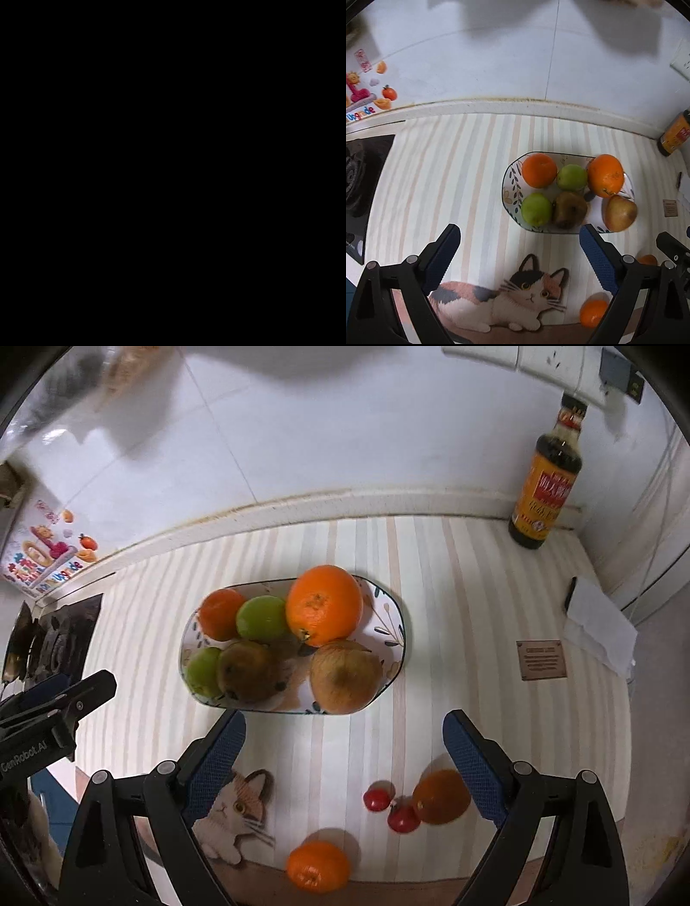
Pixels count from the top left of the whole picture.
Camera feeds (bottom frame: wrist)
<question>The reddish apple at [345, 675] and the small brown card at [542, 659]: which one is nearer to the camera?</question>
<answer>The nearer one is the reddish apple.</answer>
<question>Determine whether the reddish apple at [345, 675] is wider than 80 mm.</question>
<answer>no</answer>
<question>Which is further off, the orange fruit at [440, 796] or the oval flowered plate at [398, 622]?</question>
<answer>the oval flowered plate</answer>
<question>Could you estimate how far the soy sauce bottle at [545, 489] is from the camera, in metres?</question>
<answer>Looks like 0.214 m.</answer>
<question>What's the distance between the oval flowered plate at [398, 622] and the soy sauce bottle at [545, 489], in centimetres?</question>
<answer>It's about 25.7 cm.</answer>
